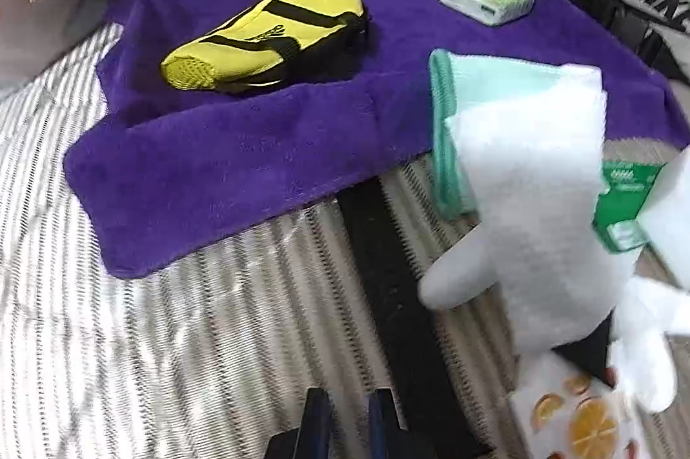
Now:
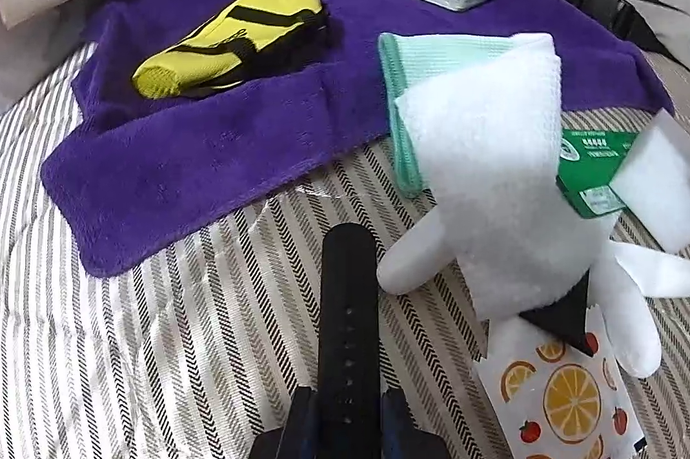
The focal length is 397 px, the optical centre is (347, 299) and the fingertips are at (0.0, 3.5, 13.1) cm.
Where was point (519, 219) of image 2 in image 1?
[560, 255]
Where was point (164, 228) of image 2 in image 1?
[195, 232]
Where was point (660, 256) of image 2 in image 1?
[679, 295]
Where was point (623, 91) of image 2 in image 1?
[650, 123]
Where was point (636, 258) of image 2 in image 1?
[656, 296]
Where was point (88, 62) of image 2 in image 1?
[115, 46]
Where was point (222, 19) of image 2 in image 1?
[258, 12]
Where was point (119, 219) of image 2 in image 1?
[146, 219]
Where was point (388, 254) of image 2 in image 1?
[427, 273]
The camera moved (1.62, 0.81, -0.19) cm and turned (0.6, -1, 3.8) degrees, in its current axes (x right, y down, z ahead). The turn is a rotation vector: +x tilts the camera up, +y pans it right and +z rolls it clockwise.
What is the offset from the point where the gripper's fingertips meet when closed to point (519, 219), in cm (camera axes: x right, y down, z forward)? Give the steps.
Match in image 1: (560, 255)
Lens distortion: too large to triangulate
Depth by eye ≈ 11.9 cm
Right of the camera ≈ 5.6 cm
Down from the camera ≈ -2.6 cm
From the fingertips = (right, down, depth) - fingertips = (5.6, -2.6, 11.9) - (0.0, 3.5, 13.1) = (5.6, -6.1, -1.2) cm
If I closed now, would that point be between the fingertips? no
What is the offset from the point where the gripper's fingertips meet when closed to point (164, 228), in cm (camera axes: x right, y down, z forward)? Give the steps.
Match in image 1: (195, 232)
Lens distortion: too large to triangulate
Depth by eye ≈ 14.7 cm
Right of the camera ≈ -7.4 cm
Down from the camera ≈ -2.9 cm
From the fingertips = (right, down, depth) - fingertips = (-7.4, -2.9, 14.7) - (0.0, 3.5, 13.1) = (-7.4, -6.4, 1.6) cm
If I closed now, would that point be between the fingertips? no
